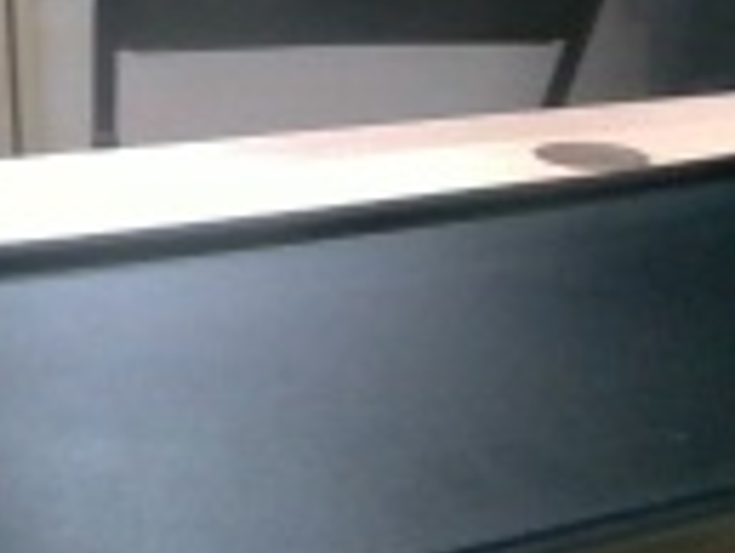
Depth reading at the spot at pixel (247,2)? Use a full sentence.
The spot at pixel (247,2) sits 1.10 m from the camera.

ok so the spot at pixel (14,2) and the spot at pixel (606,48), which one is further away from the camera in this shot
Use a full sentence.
Between the spot at pixel (14,2) and the spot at pixel (606,48), the one lying at greater depth is the spot at pixel (606,48).

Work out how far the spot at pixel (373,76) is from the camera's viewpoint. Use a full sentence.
The depth of the spot at pixel (373,76) is 1.74 m.

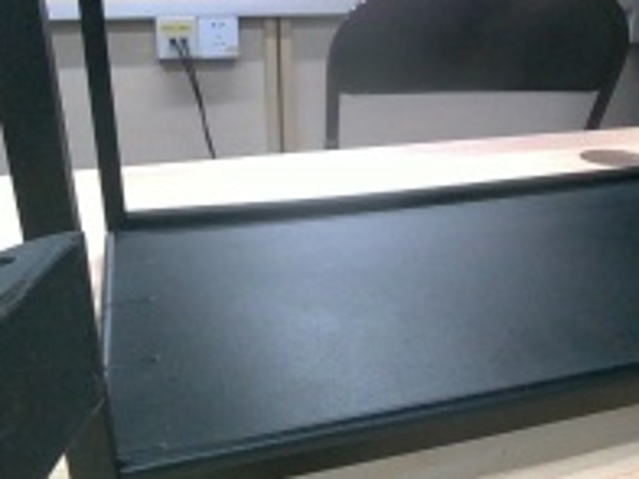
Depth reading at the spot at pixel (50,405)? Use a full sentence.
The spot at pixel (50,405) sits 0.09 m from the camera.

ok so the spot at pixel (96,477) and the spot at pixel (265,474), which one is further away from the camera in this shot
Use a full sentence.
Between the spot at pixel (96,477) and the spot at pixel (265,474), the one lying at greater depth is the spot at pixel (265,474).

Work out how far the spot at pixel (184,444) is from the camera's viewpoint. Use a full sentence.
The depth of the spot at pixel (184,444) is 0.23 m.

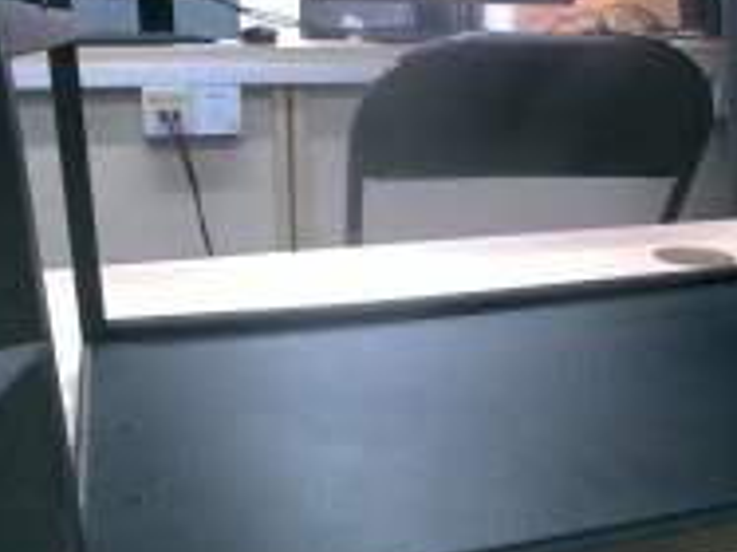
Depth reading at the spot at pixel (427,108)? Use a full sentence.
The spot at pixel (427,108) sits 1.08 m from the camera.

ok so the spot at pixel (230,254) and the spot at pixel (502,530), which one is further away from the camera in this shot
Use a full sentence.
Between the spot at pixel (230,254) and the spot at pixel (502,530), the one lying at greater depth is the spot at pixel (230,254).

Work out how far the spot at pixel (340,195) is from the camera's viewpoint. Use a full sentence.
The depth of the spot at pixel (340,195) is 1.63 m.

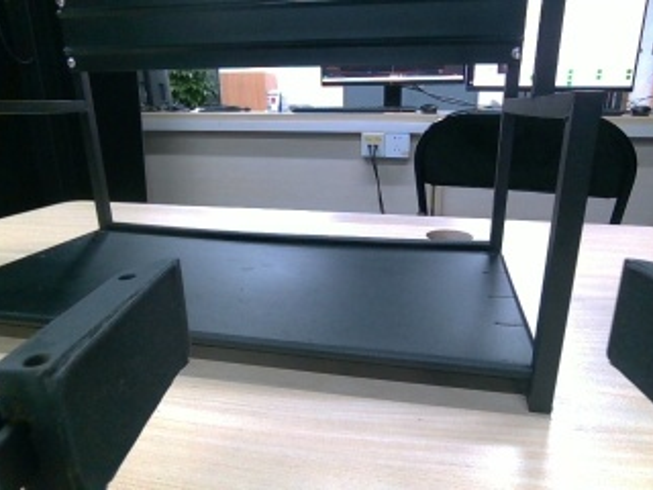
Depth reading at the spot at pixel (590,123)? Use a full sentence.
The spot at pixel (590,123) sits 0.17 m from the camera.

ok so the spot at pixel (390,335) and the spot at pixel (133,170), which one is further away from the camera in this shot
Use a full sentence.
Between the spot at pixel (390,335) and the spot at pixel (133,170), the one lying at greater depth is the spot at pixel (133,170).

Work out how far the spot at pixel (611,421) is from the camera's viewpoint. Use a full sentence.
The depth of the spot at pixel (611,421) is 0.20 m.

